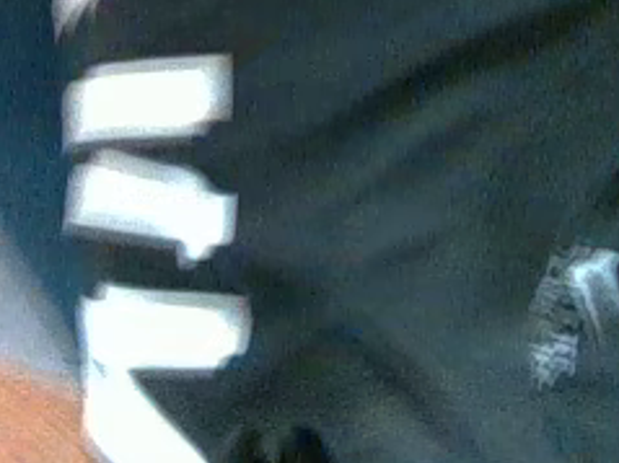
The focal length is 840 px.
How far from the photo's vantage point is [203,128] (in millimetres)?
219

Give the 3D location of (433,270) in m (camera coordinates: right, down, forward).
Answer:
(0.032, 0.010, 0.218)

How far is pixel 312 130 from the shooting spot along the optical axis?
0.22m

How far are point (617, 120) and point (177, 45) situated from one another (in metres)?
0.12

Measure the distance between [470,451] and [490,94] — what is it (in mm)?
93

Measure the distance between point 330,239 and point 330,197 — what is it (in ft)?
0.04

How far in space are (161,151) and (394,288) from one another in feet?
0.23

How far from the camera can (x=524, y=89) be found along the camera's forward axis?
8.57 inches

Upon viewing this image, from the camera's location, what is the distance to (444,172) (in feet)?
0.71

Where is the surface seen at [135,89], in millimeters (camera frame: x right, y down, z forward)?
(-46, -38, 219)

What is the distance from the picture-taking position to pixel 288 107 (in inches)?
8.55

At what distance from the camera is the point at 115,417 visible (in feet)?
0.76

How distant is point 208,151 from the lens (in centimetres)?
21.9

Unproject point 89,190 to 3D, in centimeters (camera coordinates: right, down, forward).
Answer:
(-5.9, -1.1, 22.2)

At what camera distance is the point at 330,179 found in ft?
0.71

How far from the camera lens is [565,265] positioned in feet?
0.74

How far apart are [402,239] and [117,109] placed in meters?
0.08

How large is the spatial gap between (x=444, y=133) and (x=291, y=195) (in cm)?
4.2
